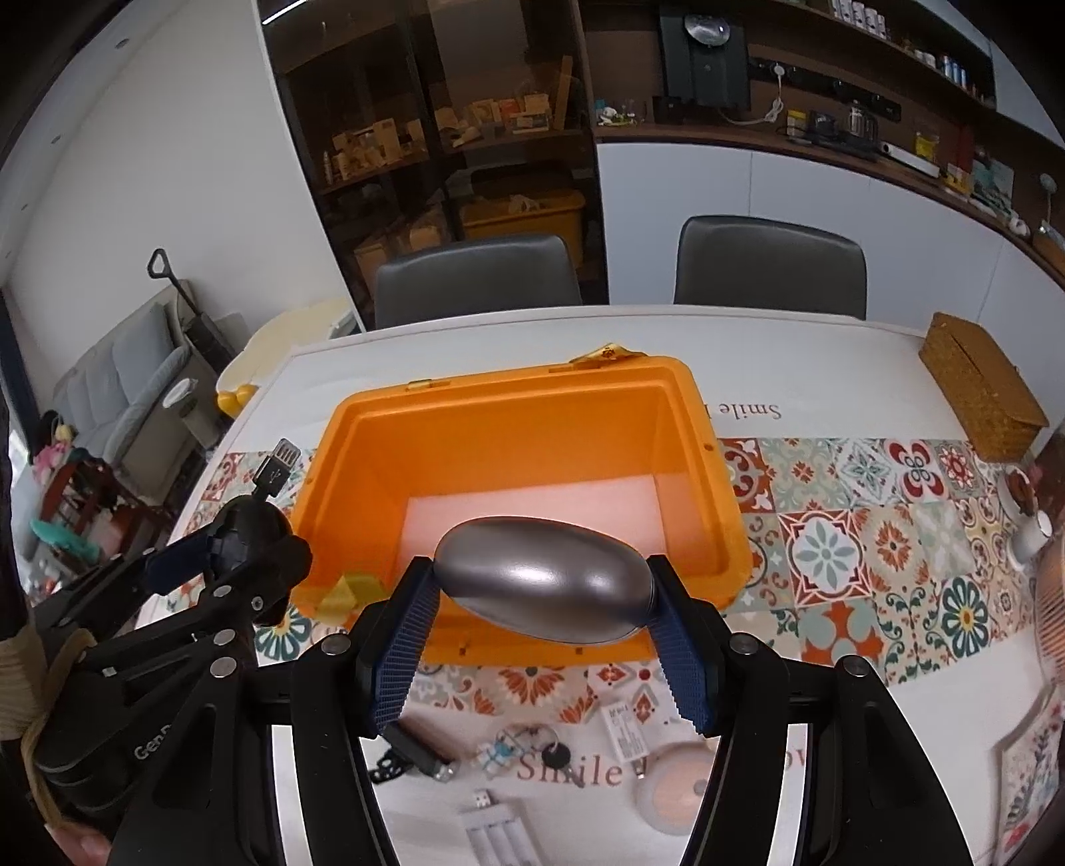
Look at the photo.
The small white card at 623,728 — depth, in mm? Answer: Roughly 236 millimeters.
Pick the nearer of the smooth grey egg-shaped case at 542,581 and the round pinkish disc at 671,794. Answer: That's the smooth grey egg-shaped case.
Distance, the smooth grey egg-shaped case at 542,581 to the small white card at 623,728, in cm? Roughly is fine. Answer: The distance is about 22 centimeters.
